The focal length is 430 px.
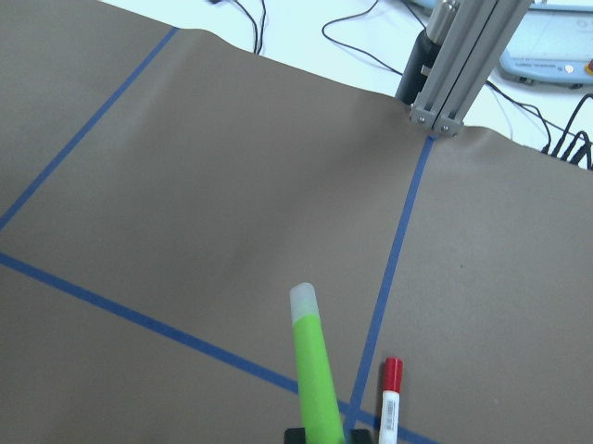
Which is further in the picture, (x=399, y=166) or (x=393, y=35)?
(x=393, y=35)

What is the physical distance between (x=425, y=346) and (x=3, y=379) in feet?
1.202

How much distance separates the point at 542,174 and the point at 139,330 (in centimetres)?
51.4

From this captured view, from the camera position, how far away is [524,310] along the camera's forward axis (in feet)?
1.437

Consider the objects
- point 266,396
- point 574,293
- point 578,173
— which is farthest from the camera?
point 578,173

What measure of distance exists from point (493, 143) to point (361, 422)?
39.6cm

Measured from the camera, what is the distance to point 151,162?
1.649 ft

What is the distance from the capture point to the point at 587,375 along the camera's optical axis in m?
0.404

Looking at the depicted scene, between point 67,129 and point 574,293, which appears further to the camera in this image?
point 67,129

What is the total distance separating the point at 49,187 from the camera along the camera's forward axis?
467mm

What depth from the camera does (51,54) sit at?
1.963ft

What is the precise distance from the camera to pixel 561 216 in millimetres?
517

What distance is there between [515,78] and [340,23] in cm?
33.8

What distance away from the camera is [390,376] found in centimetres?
37.8

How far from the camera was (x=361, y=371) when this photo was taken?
1.262 feet

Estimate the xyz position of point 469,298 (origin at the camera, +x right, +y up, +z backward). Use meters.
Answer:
(0.176, -0.076, -0.439)

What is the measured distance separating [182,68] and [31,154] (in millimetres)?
228

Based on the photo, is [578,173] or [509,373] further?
[578,173]

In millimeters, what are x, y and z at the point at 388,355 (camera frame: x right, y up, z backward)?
(85, -122, -396)

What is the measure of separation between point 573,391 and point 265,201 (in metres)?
0.354

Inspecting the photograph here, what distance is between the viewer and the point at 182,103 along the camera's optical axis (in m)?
0.567

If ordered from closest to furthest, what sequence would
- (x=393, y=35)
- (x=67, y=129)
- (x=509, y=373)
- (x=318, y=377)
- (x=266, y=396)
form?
(x=318, y=377)
(x=266, y=396)
(x=509, y=373)
(x=67, y=129)
(x=393, y=35)

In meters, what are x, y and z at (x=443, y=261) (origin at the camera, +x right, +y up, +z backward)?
(0.158, -0.041, -0.463)
